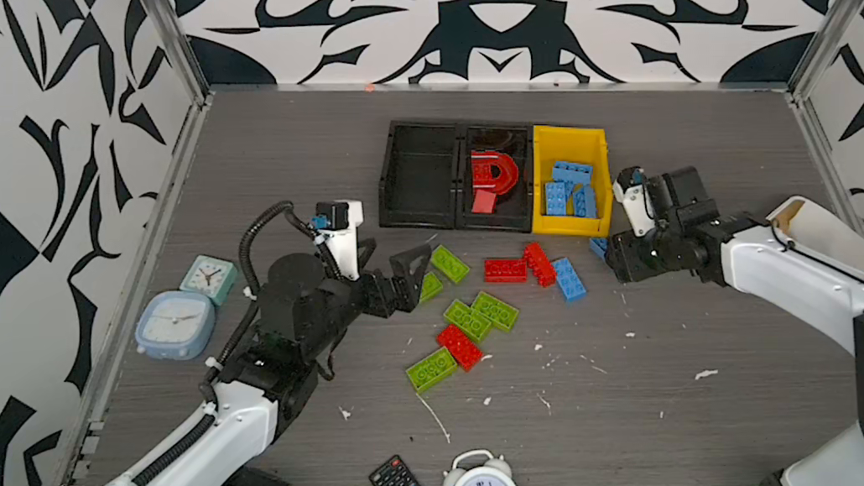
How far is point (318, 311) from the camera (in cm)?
66.0
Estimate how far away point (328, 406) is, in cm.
86.0
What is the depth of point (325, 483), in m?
0.81
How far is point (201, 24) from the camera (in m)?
1.17
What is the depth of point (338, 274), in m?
0.75
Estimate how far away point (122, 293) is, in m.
1.01
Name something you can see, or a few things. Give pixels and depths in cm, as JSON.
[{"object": "red lego", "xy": [467, 354], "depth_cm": 88.8}, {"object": "red lego flat", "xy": [497, 270], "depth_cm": 97.9}, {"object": "small green alarm clock", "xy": [214, 277], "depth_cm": 95.7}, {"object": "blue square alarm clock", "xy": [170, 325], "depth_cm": 89.8}]
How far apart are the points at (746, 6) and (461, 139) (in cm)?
57.9
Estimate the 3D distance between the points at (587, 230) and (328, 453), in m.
0.49
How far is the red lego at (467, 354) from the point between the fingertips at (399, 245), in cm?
19.1
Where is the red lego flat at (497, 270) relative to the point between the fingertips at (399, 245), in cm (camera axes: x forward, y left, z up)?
14.6, -13.5, -5.9
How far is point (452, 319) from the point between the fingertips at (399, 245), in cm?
16.2
